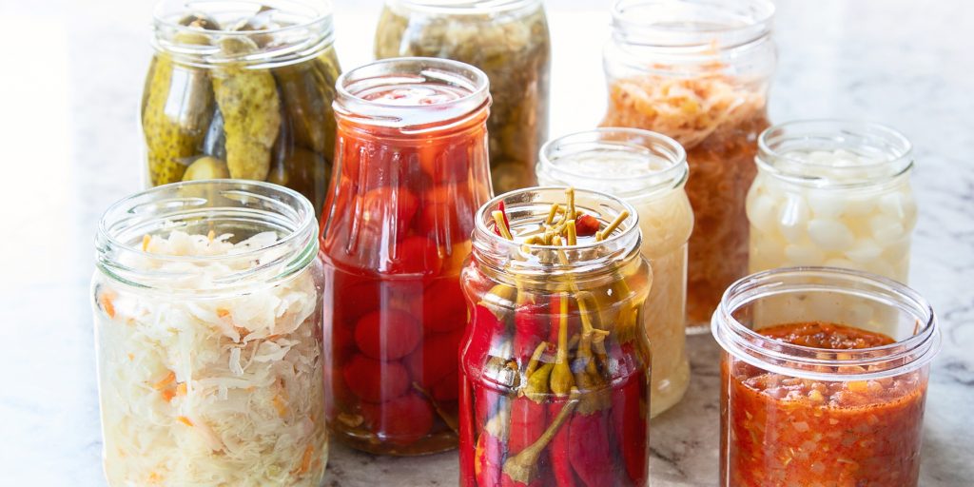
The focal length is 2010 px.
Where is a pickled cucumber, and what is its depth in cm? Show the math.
Position in the image: (246, 111)
Edge pixels: (238, 37), (255, 178)
Apparent size = √((255 − 238)² + (178 − 37)²) = 142 px
Physical size ≈ 7.0 cm
Depth = focal length × physical size / apparent size = 2010 × 7.0 / 142 = 99.1 cm
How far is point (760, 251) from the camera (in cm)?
102.6
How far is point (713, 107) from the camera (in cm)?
104.2
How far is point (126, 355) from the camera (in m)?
0.887
